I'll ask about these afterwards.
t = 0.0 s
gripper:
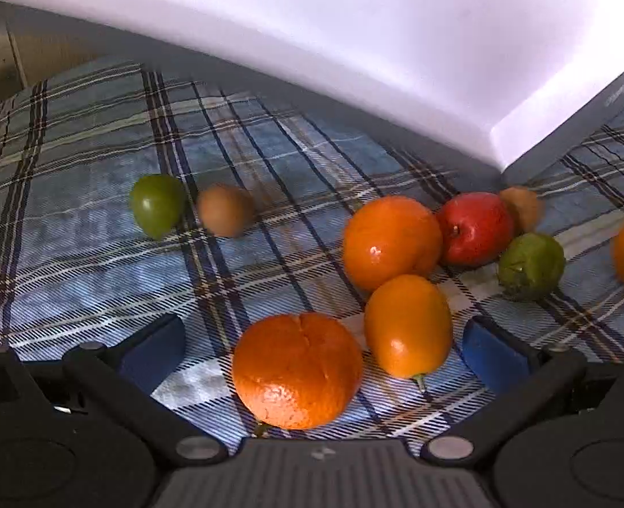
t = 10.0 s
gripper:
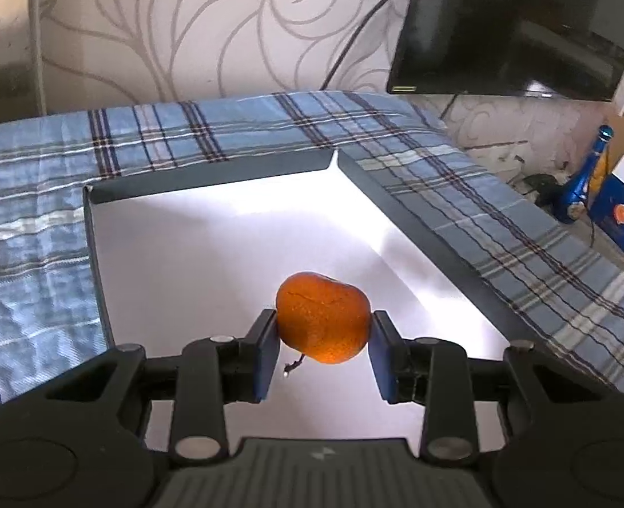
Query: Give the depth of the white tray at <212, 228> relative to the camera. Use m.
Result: 0.261
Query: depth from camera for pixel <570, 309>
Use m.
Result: 0.266
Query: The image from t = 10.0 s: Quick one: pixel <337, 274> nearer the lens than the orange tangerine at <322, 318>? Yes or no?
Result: no
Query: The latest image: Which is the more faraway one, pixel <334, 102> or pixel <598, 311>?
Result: pixel <334, 102>
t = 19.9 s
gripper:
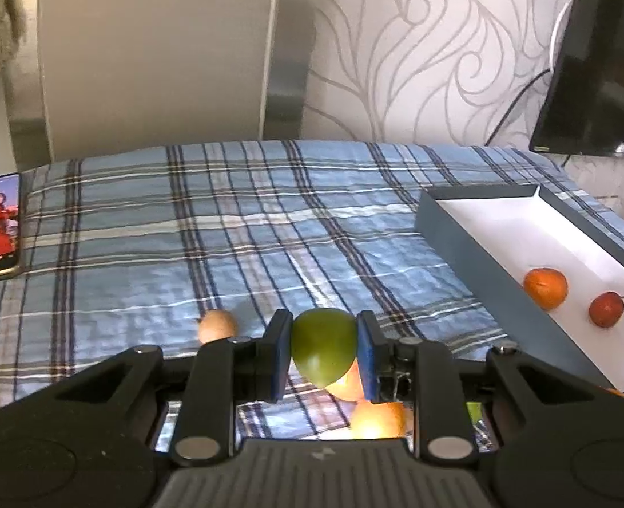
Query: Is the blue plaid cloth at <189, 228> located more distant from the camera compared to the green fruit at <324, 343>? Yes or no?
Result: yes
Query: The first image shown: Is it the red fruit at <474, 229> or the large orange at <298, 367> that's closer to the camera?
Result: large orange
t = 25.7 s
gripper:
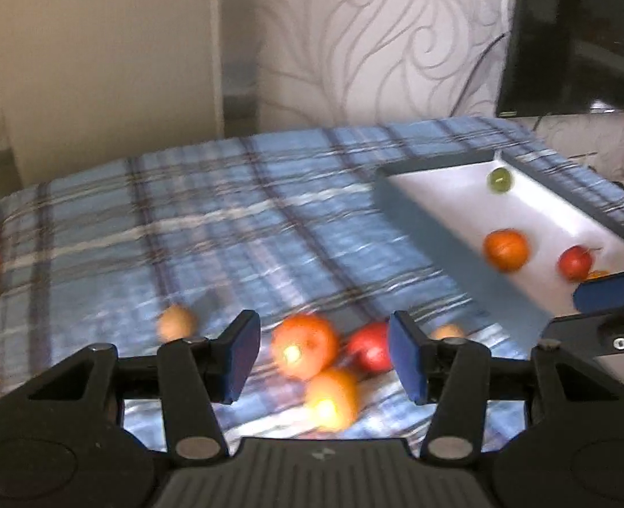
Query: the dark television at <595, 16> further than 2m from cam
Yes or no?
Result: no
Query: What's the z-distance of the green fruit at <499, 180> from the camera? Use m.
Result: 0.432
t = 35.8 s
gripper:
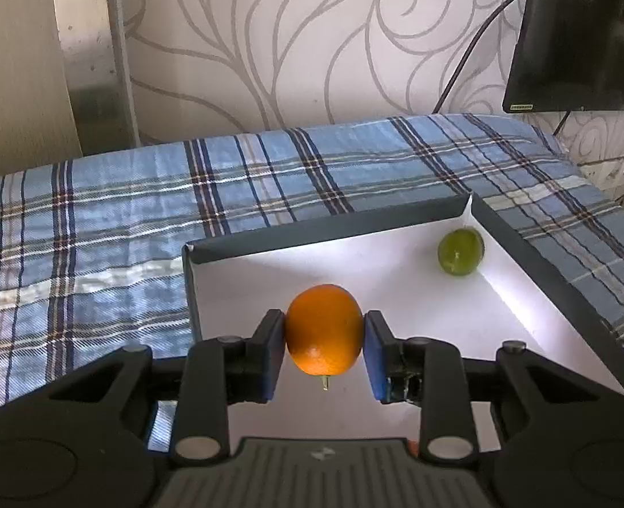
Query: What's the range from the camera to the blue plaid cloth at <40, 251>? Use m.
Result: 0.247
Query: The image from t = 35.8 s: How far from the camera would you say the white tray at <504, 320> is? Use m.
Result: 0.220
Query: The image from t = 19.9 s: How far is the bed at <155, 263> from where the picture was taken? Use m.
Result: 0.314
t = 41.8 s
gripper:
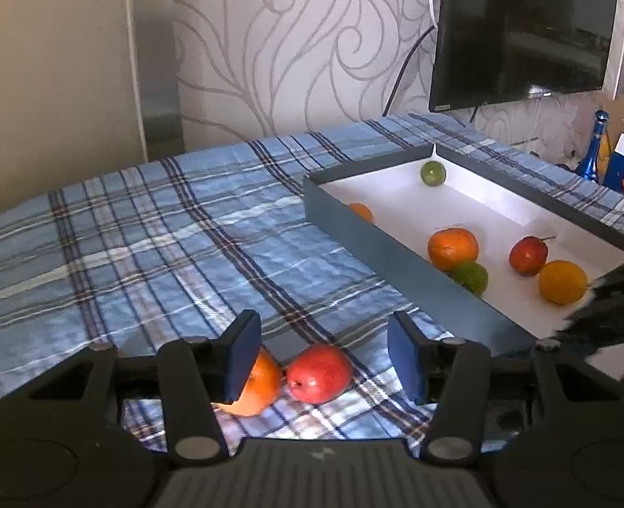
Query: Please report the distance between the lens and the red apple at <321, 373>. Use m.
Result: 0.218
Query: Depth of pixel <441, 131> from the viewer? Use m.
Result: 0.579
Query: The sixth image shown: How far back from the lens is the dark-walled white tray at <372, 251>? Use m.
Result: 0.315
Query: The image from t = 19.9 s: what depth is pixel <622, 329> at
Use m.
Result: 0.306
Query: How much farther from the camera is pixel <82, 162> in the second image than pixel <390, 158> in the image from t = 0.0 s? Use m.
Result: 0.052
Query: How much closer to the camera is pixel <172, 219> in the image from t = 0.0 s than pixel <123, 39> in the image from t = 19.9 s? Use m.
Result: 0.226
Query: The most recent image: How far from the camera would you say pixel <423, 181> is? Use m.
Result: 0.443
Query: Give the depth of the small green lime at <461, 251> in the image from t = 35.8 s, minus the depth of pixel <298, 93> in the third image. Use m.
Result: -0.287
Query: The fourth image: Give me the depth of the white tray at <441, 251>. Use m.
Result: 0.324
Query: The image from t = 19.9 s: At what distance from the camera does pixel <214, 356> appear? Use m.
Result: 0.096
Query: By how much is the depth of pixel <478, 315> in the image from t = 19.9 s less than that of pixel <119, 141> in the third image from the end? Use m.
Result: 0.187
